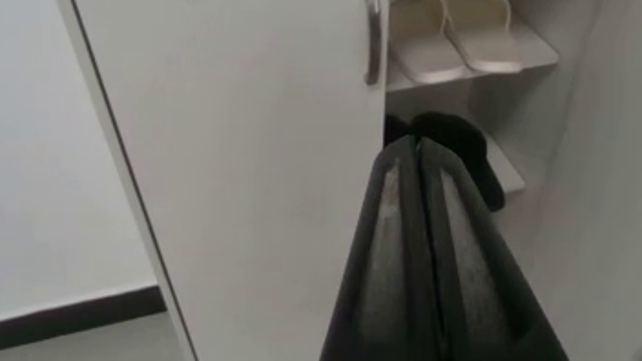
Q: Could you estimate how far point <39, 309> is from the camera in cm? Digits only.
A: 104.3
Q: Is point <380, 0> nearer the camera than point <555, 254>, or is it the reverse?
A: point <380, 0>
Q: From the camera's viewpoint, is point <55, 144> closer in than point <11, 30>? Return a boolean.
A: False
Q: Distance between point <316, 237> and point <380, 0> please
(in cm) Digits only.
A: 28.8
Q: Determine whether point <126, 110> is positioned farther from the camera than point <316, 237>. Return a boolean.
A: False
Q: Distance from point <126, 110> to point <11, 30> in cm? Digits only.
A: 33.1
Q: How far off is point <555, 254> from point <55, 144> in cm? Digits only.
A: 70.2
